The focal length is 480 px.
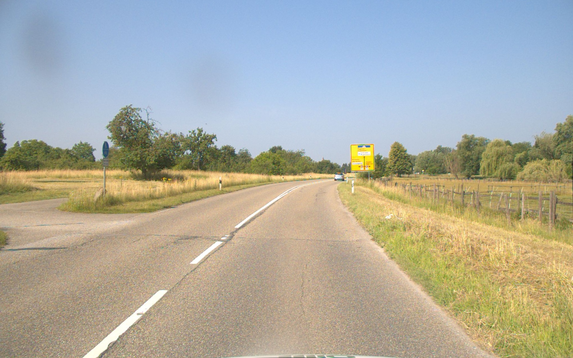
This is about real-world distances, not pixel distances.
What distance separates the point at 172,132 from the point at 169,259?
143 feet

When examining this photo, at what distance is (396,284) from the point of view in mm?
7057

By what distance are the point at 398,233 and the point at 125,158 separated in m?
41.0

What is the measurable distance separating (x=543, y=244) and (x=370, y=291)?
25.7 feet

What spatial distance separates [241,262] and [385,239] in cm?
395

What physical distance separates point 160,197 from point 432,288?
20.8 metres

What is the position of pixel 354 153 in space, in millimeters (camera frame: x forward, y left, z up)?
(63951, -8371, 2899)

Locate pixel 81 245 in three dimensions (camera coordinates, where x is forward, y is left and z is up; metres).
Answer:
(9.99, 4.33, -1.38)

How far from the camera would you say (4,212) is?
16999 millimetres

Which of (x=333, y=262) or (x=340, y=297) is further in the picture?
(x=333, y=262)

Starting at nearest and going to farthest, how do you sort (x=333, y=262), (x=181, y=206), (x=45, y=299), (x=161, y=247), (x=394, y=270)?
1. (x=45, y=299)
2. (x=394, y=270)
3. (x=333, y=262)
4. (x=161, y=247)
5. (x=181, y=206)

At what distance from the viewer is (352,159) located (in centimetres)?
6400

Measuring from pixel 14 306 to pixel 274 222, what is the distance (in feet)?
35.5

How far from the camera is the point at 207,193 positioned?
30773 mm

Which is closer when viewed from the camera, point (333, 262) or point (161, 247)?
point (333, 262)

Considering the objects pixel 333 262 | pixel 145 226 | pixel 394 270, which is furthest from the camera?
pixel 145 226

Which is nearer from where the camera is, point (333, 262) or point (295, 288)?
point (295, 288)

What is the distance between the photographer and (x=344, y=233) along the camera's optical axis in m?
13.3

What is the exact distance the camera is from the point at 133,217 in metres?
16.2

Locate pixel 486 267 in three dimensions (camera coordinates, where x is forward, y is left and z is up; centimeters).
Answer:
(772, -313, -140)

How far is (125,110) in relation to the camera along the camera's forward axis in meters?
49.7

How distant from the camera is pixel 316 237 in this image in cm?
1243

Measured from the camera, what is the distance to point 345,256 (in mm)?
9379
